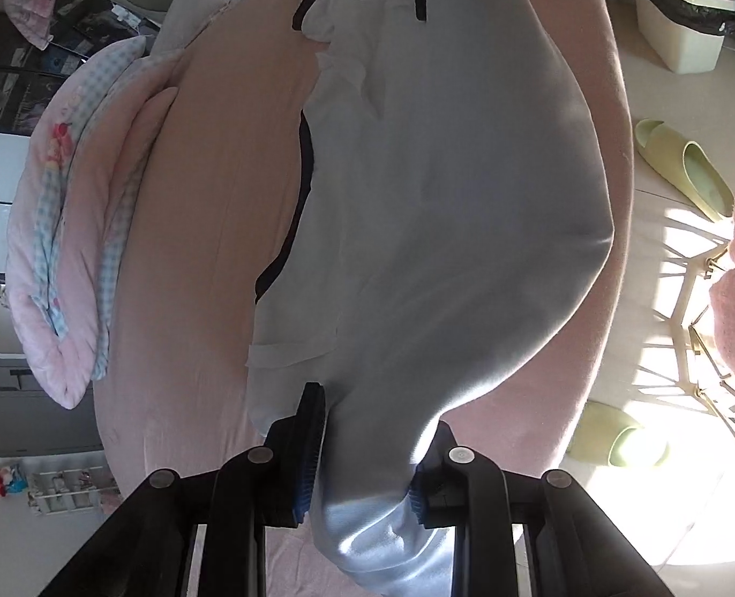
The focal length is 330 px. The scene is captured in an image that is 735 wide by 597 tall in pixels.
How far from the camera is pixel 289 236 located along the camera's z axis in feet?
0.796

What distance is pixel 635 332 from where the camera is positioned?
1.385 ft

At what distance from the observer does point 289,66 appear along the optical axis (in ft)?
0.965

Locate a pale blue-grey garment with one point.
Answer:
[442, 181]

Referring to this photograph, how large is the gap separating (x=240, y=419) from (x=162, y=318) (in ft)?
0.869

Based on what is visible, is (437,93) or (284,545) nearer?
(437,93)

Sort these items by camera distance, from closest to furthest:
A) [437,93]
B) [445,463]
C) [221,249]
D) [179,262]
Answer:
[445,463]
[437,93]
[221,249]
[179,262]

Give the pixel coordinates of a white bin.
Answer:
[683, 21]

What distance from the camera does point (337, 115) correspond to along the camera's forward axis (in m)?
0.213

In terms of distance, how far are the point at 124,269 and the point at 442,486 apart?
868 mm

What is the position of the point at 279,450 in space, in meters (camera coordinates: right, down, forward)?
(-0.024, 0.042, 0.082)

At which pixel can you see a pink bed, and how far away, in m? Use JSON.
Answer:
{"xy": [211, 181], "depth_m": 0.370}

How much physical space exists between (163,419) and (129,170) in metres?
0.563

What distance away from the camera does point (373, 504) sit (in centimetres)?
8.6

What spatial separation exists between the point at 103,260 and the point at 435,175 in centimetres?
84.6

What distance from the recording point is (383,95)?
0.187m

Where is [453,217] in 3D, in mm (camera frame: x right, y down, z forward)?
(41, -38, 149)

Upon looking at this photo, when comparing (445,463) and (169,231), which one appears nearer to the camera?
(445,463)

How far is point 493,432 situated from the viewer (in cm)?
15.6

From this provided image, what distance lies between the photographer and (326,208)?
21.4 cm
